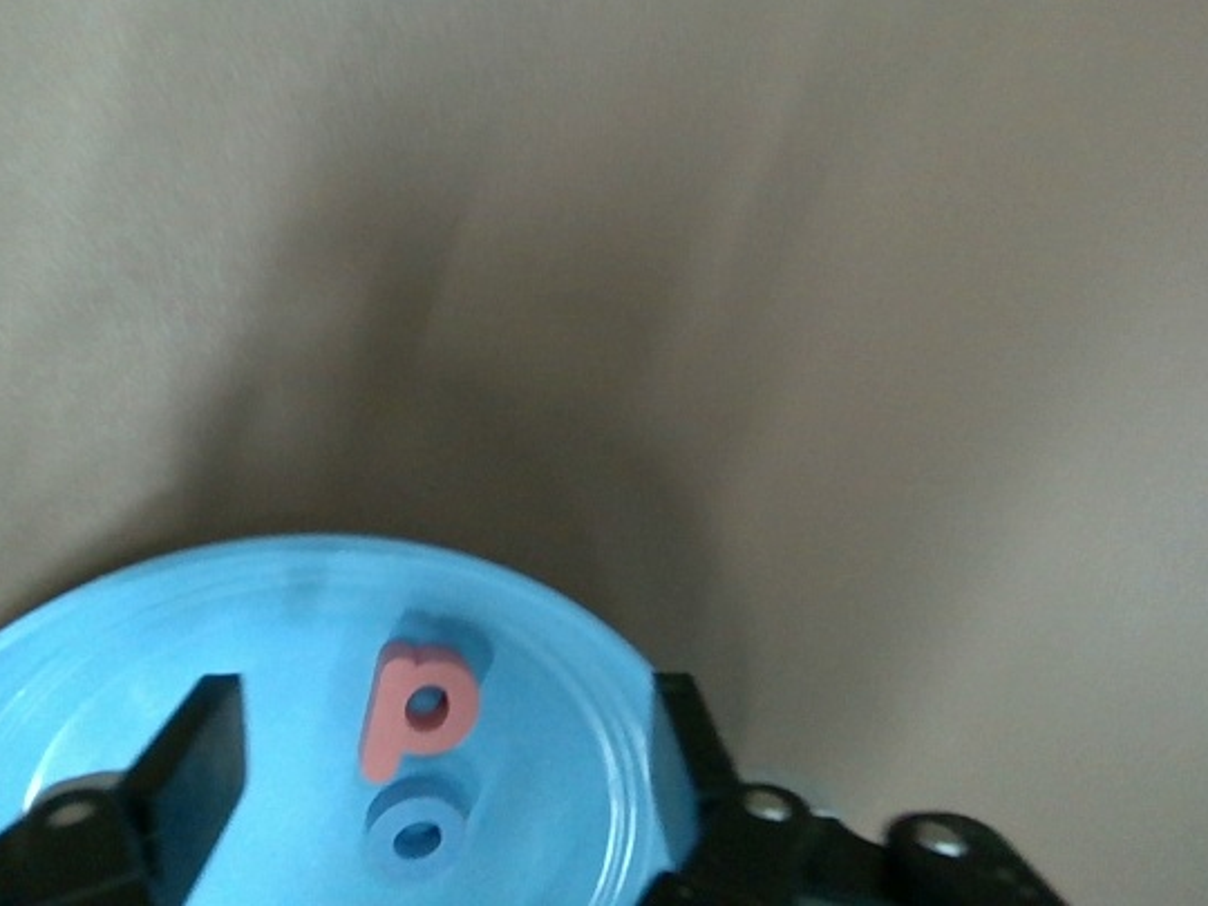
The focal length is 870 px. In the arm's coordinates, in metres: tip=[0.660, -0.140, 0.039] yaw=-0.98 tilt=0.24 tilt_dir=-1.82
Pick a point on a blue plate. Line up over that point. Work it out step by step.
Blue plate: at (74, 663)
Where the gripper would land: (433, 615)
Gap right in the picture ≈ -0.076 m
Gap up in the picture ≈ -0.001 m
Picture right, in the arm's axes = (cos(yaw), sin(yaw)) = (cos(-0.98), sin(-0.98)) = (0.557, -0.830)
Picture up, in the arm's axes = (-sin(yaw), cos(yaw)) = (0.830, 0.557)
Move = gap right × picture right + gap up × picture up = -0.076 × (0.557, -0.830) + (-0.001) × (0.830, 0.557) = (-0.043, 0.063) m
Goal = tip + move = (0.660, -0.140) + (-0.043, 0.063) = (0.617, -0.077) m
Distance to move = √((-0.043)² + 0.063²) = 0.076 m
Lined up already (within 0.02 m)? 0.076 ≥ 0.02, so no
